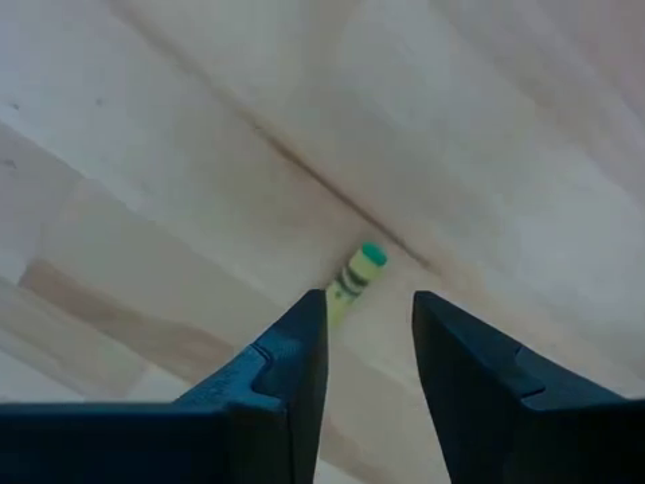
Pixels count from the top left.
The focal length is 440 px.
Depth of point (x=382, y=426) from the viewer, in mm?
161 mm

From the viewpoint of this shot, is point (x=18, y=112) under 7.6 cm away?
No

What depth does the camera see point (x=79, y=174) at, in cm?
13.1 cm

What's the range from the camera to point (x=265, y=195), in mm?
129 mm

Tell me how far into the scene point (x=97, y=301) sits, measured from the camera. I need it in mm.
148 mm

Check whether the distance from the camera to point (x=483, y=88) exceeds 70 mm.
Yes

